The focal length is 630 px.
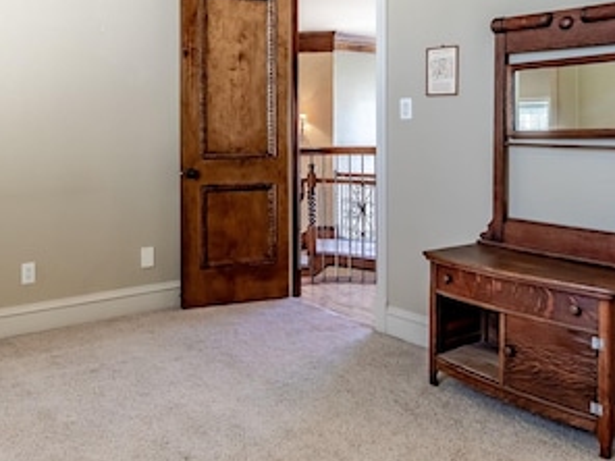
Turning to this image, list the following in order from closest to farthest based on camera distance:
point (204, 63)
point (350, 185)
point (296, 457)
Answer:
point (296, 457)
point (204, 63)
point (350, 185)

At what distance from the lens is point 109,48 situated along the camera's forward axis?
11.9 ft

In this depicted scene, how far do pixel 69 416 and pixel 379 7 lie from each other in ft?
9.05

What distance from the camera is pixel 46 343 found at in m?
3.33

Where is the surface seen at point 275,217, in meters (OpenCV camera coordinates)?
(-0.24, -0.10, 4.36)

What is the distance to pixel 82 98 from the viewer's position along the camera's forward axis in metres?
3.55

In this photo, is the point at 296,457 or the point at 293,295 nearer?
the point at 296,457

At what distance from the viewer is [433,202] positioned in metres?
3.58

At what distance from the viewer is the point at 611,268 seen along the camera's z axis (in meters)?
2.85

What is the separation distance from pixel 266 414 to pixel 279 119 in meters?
2.24

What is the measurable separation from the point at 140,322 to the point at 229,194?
1034 mm

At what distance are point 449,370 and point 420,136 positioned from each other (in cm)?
128

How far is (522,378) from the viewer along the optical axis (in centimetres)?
273

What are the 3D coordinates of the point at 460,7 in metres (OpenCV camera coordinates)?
(0.76, -1.16, 3.35)

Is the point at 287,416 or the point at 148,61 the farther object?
the point at 148,61

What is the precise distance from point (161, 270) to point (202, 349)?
872 mm

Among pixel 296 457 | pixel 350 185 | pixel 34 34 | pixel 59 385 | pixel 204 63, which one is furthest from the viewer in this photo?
pixel 350 185

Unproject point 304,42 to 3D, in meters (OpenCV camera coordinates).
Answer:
(-0.07, -2.77, 9.16)

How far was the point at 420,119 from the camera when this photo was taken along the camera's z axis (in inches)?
141

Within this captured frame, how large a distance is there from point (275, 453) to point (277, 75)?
268 centimetres

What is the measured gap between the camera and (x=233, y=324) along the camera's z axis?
3.84m

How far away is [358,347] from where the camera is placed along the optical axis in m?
3.59

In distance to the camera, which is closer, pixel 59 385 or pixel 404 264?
pixel 59 385
